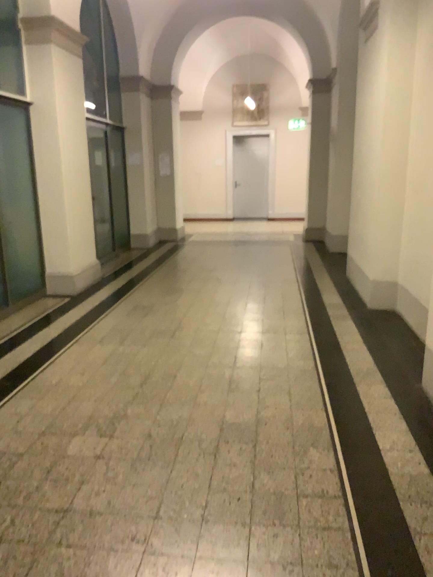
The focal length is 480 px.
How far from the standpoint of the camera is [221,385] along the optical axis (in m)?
3.29

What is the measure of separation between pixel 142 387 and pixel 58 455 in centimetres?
85

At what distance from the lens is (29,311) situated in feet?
16.1

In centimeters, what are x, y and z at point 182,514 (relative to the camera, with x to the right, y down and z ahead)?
(-14, 99, 206)

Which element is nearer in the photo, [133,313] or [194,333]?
[194,333]

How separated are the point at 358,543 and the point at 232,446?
84cm

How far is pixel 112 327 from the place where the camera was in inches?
178

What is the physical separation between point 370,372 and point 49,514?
2291 mm

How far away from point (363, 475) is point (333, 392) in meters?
0.91

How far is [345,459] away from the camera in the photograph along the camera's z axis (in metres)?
2.41

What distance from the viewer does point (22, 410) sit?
2980 millimetres

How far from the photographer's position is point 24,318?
15.6ft

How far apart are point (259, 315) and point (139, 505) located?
2810 millimetres

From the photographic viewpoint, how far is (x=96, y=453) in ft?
8.27

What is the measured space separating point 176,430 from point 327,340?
182 centimetres

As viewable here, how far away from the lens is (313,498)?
214 centimetres

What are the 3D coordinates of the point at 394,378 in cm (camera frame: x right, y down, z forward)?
(122, 66, 330)

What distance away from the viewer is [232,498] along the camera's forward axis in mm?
2156

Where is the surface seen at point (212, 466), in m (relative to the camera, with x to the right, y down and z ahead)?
(-0.02, 0.91, 2.39)
